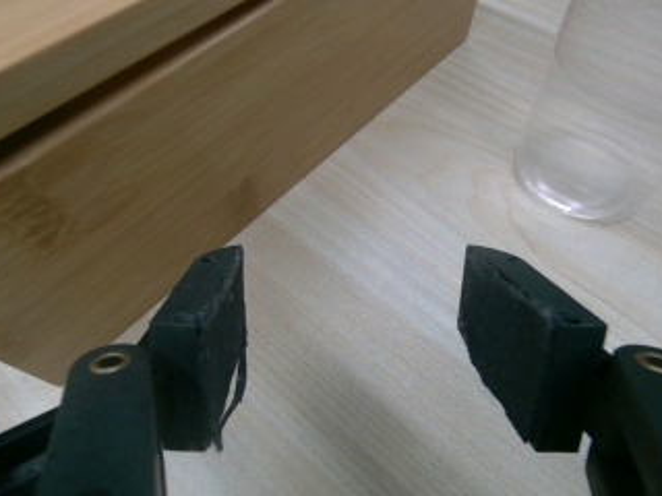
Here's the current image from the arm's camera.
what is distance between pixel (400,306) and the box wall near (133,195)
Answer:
About 3.5 inches
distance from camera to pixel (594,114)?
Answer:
About 5.2 inches
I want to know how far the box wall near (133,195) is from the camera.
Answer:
About 4.6 inches
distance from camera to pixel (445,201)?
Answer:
About 6.8 inches
